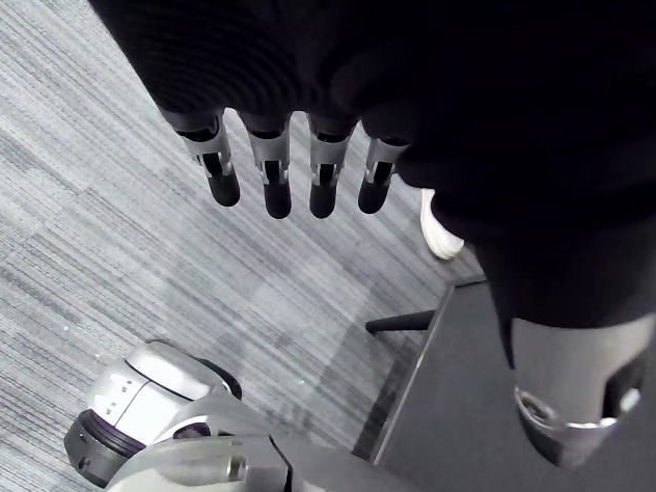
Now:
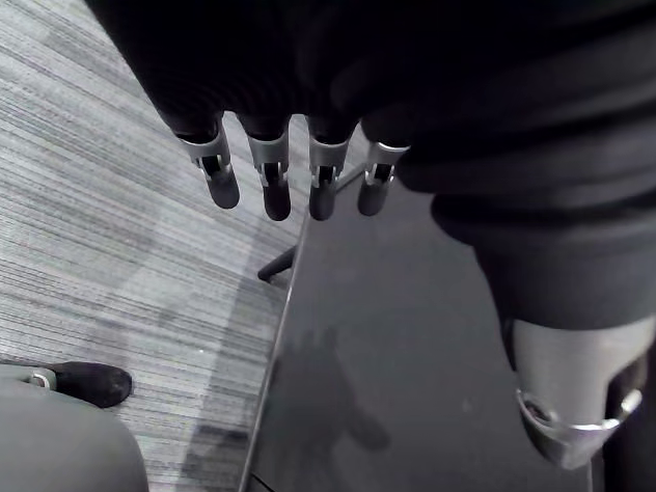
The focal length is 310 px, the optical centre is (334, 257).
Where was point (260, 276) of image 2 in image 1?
[367, 327]
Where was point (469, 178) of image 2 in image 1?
on the gripper
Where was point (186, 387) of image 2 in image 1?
[282, 411]
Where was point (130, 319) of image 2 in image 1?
[256, 334]
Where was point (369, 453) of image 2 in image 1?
out of view
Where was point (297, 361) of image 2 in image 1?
[425, 433]
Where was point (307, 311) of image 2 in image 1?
[440, 385]
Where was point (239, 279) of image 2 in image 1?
[348, 325]
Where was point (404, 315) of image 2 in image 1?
hidden
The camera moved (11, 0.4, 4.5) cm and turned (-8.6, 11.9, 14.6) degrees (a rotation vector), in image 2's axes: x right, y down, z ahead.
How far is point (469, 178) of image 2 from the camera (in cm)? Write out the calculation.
In image 1: it moves with the camera, so can't triangulate
Depth ≈ 5.1 cm
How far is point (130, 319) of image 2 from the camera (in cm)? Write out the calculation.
In image 1: (256, 334)
Lens distortion: small
With the camera's turn undone = (256, 334) rotated by (8.6, -11.9, -14.6) degrees = (205, 316)
Shift in x = 205 - 130 = 75 px
Pixels from centre = 205 - 334 = -129 px
Depth = (focal length * move right - pixels from centre * move ahead) / shift = (310 * 11 - (-129) * 4.5) / 75 = (3410 - (-580.5)) / 75 = 3990.5 / 75 = 53.2 cm
